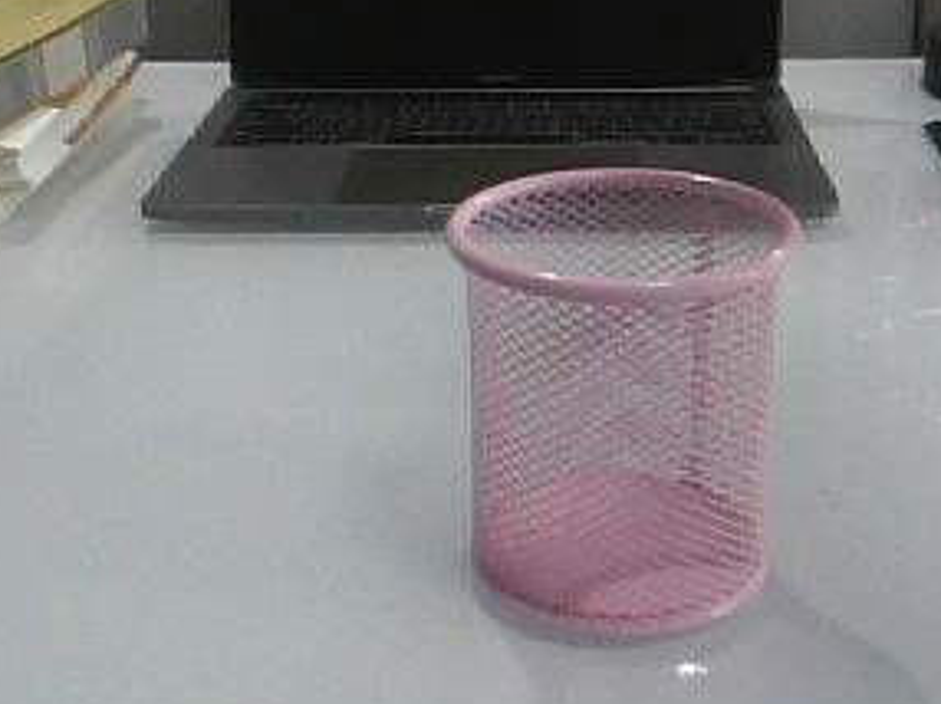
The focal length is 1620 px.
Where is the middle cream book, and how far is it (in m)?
(11, 152), 0.697 m
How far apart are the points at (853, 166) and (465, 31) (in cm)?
23.7
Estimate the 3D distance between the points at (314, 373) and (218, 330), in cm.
5.5
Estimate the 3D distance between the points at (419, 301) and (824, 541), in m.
0.23
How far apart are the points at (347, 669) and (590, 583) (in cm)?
6.5
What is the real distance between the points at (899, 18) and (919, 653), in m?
0.81
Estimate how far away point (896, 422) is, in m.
0.52
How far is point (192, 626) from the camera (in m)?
0.42
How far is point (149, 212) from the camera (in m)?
0.71
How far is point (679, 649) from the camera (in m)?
0.41
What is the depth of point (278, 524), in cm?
47.0
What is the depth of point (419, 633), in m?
0.42
